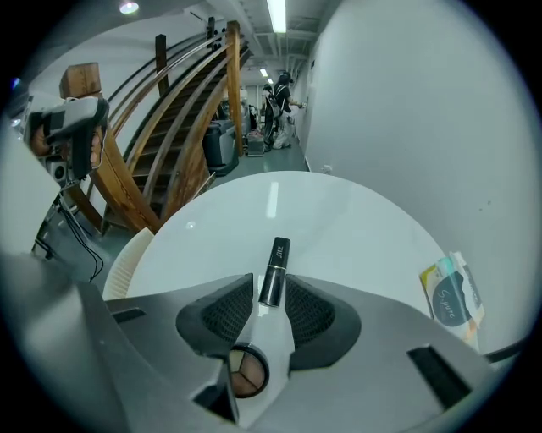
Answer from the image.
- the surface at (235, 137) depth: 66.2 in
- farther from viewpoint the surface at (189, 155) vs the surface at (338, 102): the surface at (189, 155)
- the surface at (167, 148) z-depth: 27.7 in
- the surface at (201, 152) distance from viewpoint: 50.4 in
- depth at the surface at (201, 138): 47.1 in
